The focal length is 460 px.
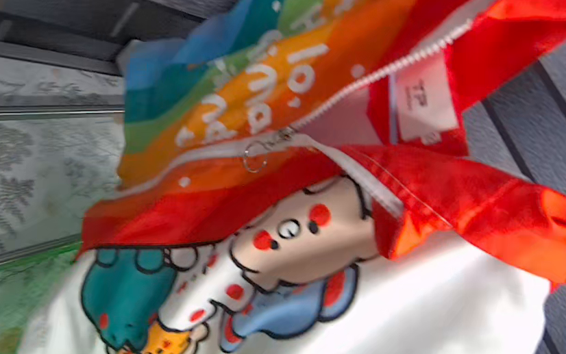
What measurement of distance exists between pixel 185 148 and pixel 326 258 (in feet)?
0.425

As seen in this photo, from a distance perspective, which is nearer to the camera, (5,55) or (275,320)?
(275,320)

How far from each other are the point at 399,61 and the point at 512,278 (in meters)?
0.124

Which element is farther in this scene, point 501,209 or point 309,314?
point 309,314

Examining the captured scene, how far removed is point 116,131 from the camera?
2.118 ft

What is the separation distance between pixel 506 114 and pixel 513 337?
0.560m

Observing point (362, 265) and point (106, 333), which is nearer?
point (362, 265)

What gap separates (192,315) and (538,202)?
0.198 m

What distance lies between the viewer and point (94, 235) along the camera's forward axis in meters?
0.339

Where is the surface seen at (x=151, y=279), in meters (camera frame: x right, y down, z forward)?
(-0.091, 0.065, 0.312)

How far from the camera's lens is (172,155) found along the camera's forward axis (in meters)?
0.338

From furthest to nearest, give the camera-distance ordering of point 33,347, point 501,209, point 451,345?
point 33,347, point 451,345, point 501,209

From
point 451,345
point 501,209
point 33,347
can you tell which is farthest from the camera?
point 33,347

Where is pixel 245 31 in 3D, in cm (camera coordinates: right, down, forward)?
(-3.0, -10.8, 35.7)

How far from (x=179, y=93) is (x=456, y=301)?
9.13 inches

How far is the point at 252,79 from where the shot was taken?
31.9 centimetres

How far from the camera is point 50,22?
1.963 ft

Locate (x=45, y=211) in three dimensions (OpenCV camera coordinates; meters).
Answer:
(-0.278, 0.037, 0.515)

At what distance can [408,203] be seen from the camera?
0.792 feet

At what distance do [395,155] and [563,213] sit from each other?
7.8 cm

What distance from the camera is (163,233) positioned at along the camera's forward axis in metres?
0.317

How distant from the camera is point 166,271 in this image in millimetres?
308

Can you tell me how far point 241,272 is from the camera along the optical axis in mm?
285
